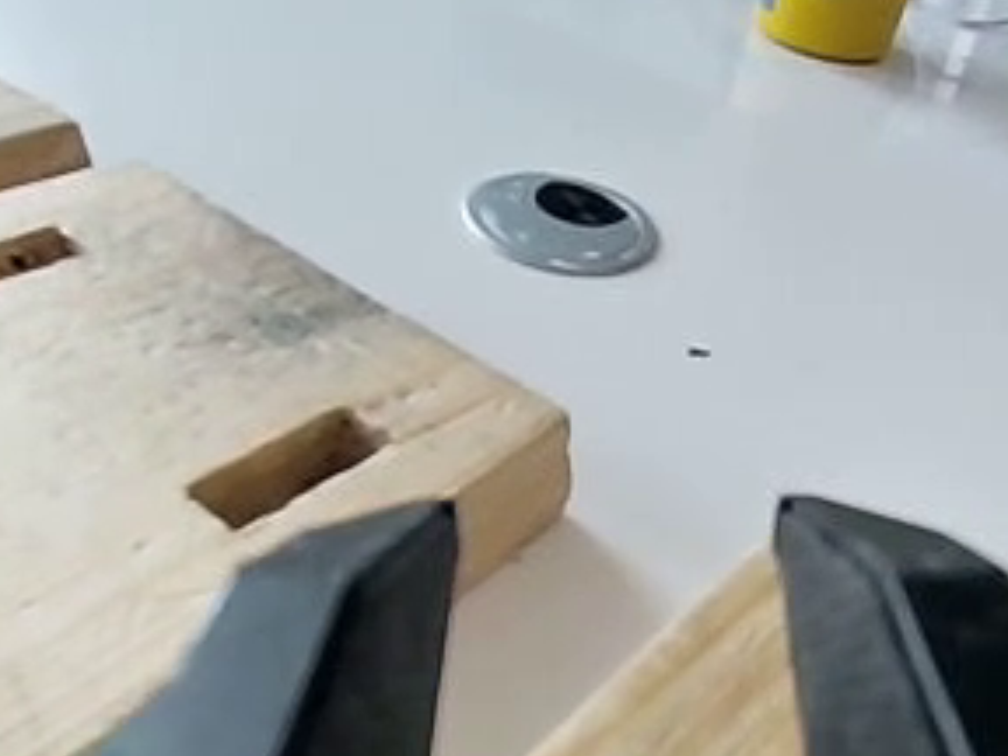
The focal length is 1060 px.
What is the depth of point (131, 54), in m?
0.355
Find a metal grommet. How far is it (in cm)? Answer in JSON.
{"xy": [565, 225], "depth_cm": 31.3}
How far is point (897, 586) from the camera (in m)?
0.076
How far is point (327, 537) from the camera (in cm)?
8.7
